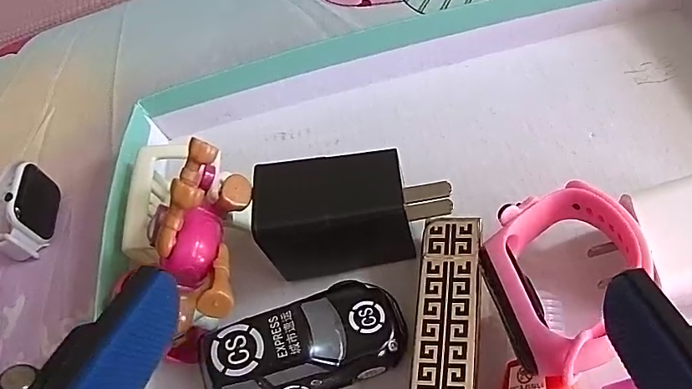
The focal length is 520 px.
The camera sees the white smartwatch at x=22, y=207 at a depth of 214mm.
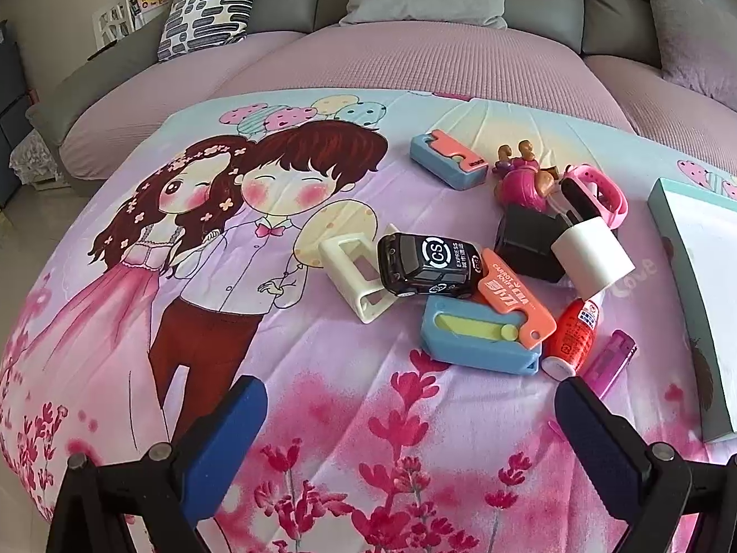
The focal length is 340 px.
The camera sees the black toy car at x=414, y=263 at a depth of 174mm.
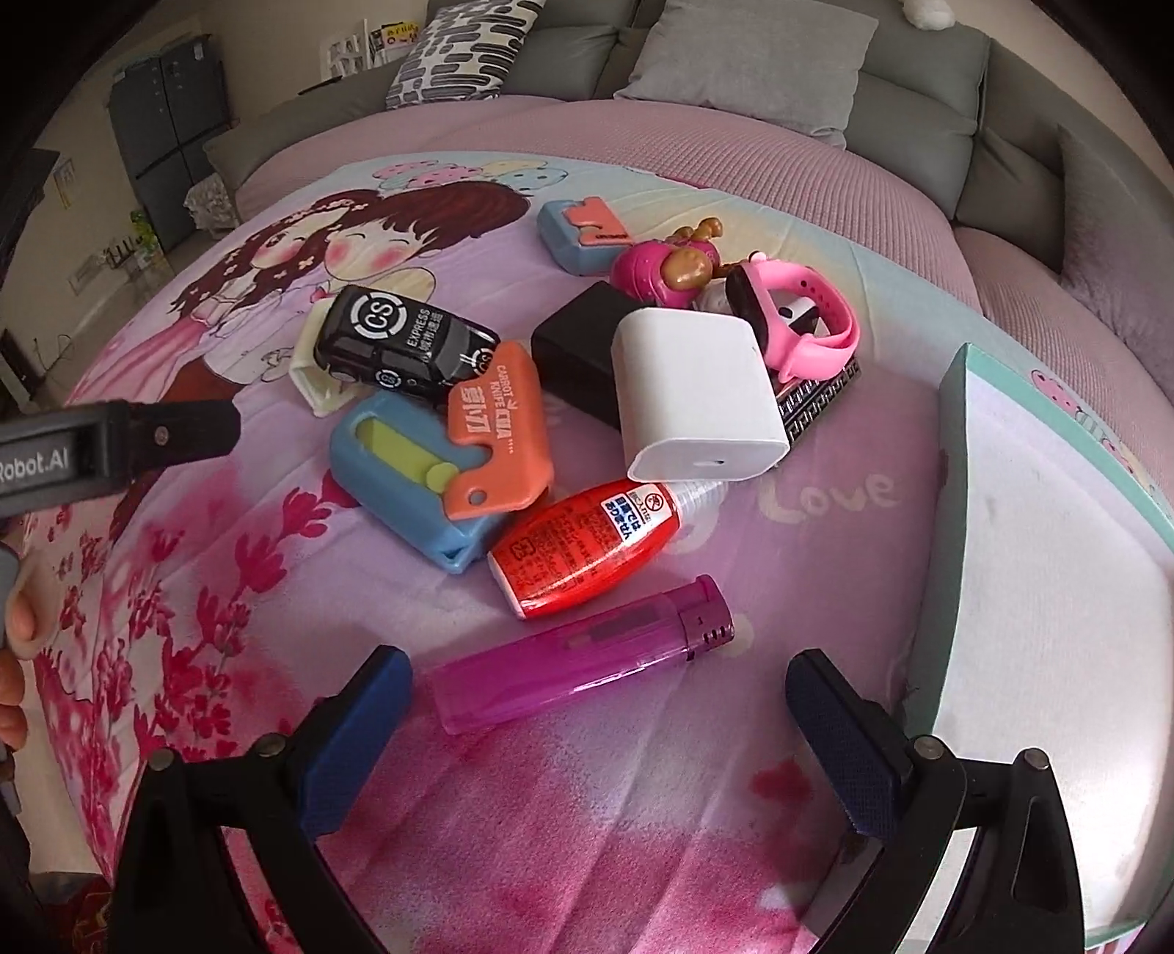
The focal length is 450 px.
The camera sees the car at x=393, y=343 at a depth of 127mm.
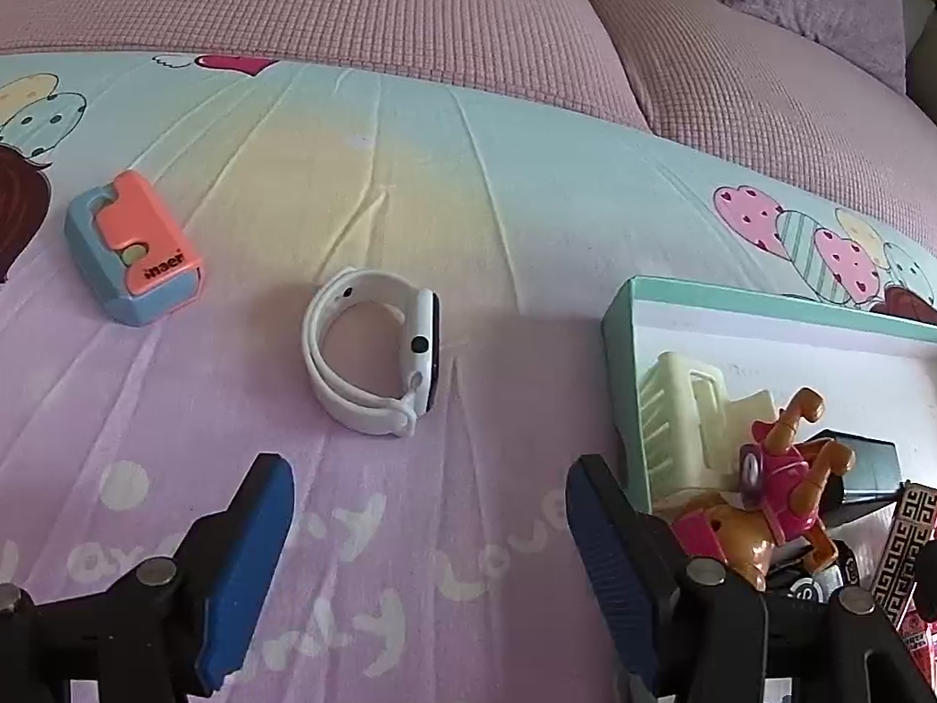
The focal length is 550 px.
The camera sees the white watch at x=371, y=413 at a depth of 172mm.
